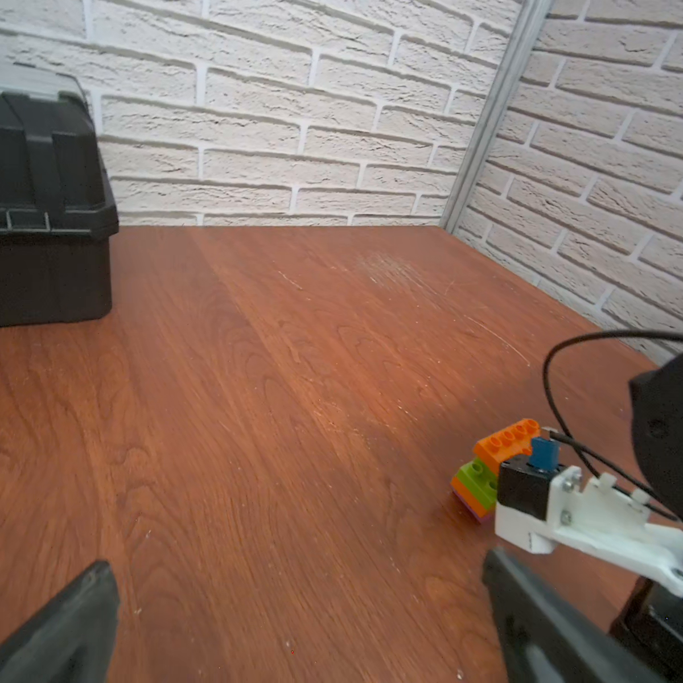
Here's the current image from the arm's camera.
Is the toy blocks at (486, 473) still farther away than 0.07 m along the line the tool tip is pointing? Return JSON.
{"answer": true}

